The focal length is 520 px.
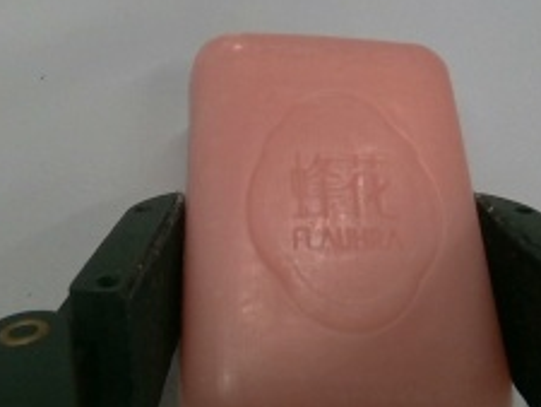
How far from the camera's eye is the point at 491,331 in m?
0.08

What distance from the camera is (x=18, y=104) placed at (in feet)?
0.40

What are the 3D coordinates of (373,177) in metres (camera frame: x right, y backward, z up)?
(0.017, -0.083, 0.004)

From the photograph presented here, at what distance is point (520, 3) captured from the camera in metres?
0.15

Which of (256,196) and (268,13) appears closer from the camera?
(256,196)

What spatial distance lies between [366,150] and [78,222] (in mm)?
64

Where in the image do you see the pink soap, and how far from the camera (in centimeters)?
[345,244], 7.9 centimeters

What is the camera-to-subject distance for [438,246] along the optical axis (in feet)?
0.27

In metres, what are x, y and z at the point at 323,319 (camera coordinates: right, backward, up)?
(0.008, -0.075, -0.017)

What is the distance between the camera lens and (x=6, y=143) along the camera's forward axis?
4.61 inches

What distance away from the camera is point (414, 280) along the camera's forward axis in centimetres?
7.9

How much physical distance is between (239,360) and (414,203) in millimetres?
36

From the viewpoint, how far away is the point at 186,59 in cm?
13.1

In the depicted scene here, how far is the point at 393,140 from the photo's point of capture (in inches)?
3.40

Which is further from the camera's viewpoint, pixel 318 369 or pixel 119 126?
pixel 119 126

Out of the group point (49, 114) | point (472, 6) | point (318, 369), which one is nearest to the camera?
point (318, 369)

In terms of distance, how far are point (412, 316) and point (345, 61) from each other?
0.04 meters

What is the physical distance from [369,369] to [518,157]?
82mm
